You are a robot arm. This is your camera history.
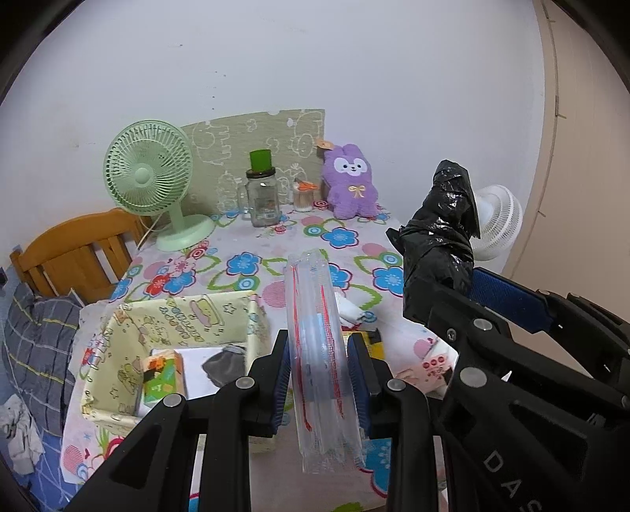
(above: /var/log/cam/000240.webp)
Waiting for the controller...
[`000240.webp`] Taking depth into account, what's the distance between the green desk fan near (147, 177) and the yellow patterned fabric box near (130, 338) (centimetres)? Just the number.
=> 31.3
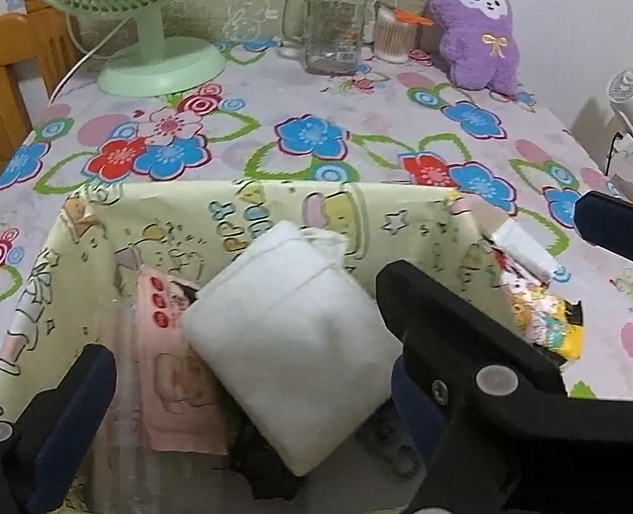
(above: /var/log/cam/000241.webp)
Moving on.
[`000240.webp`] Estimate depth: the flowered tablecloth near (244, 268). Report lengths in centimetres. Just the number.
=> 45.5
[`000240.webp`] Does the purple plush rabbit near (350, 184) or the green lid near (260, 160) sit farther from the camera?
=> purple plush rabbit
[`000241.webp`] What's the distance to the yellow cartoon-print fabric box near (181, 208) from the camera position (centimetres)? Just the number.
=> 18.2
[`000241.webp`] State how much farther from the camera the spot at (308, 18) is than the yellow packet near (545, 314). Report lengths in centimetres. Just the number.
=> 19.8
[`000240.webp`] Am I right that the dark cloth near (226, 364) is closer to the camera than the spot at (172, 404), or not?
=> no
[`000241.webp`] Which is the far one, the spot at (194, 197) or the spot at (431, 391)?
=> spot at (194, 197)
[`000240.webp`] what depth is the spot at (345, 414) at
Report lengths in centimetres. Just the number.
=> 8.7
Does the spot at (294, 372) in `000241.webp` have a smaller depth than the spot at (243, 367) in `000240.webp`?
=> yes
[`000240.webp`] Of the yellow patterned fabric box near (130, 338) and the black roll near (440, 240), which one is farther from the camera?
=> yellow patterned fabric box
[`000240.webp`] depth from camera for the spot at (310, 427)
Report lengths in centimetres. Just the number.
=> 8.4
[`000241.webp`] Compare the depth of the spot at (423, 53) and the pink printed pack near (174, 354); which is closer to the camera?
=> pink printed pack near (174, 354)
